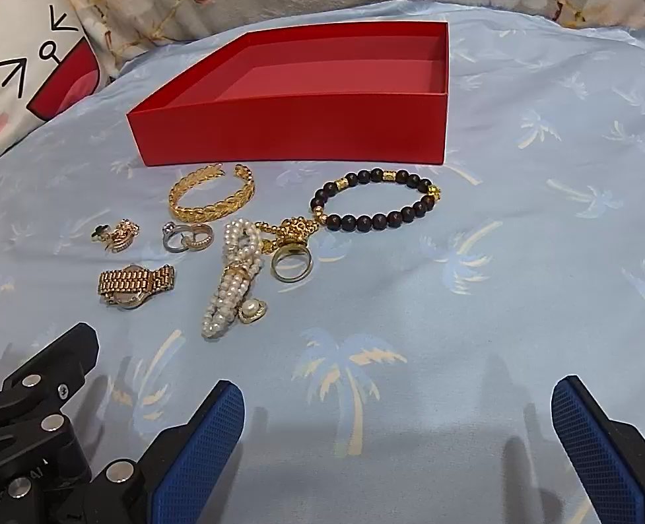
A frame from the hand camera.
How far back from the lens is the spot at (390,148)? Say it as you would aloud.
twenty-five centimetres
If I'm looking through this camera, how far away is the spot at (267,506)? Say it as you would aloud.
twelve centimetres
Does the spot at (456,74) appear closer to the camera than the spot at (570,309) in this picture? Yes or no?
no
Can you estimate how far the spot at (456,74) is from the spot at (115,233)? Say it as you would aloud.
thirty-five centimetres
